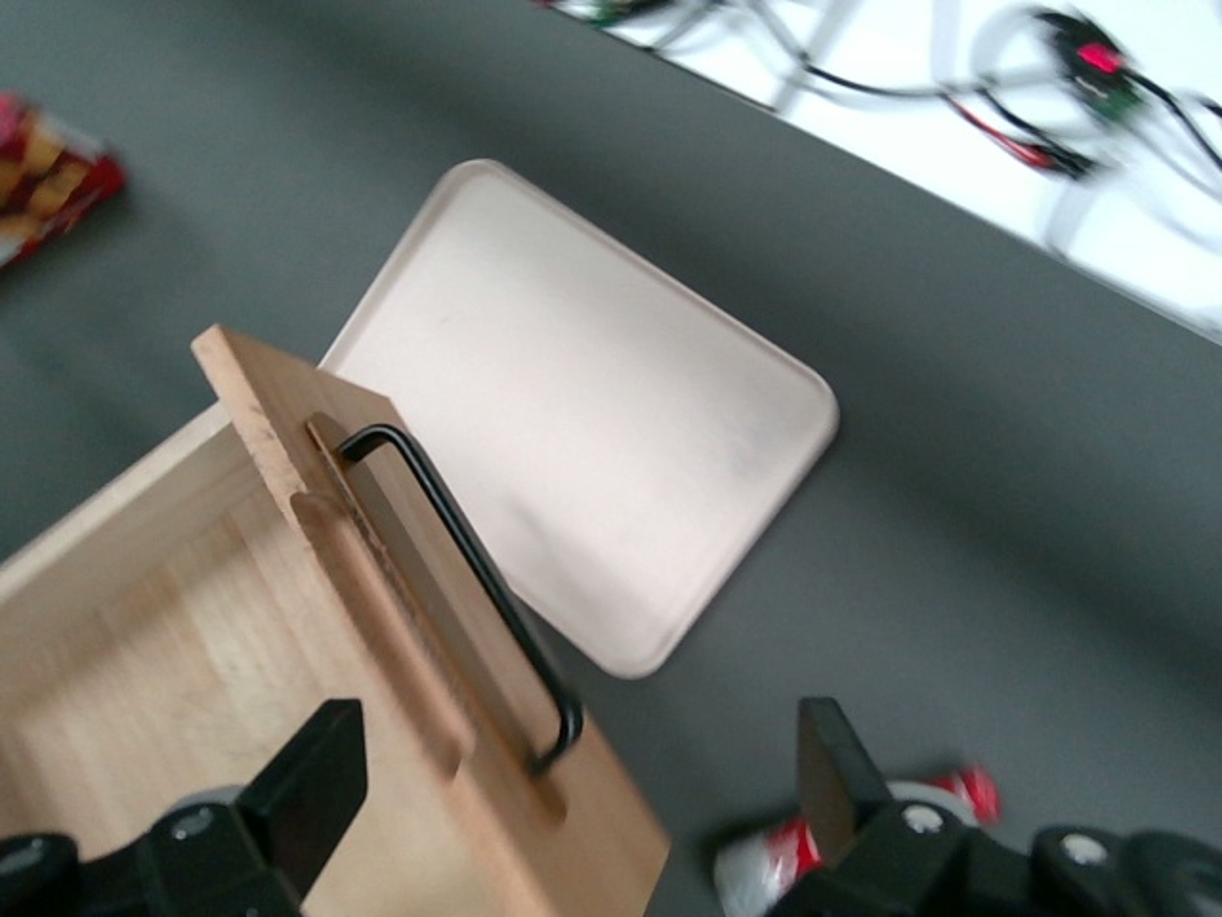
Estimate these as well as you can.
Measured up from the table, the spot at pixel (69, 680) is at 236 millimeters.
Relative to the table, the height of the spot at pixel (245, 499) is 252 millimeters.
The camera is 556 millimeters above the table.
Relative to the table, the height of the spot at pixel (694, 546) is 0 millimeters.
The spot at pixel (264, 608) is 241 millimeters above the table.
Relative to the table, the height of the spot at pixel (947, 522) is 0 millimeters.
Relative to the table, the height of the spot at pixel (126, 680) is 237 millimeters.
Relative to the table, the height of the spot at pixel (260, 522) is 245 millimeters.
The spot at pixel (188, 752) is 238 millimeters above the table.
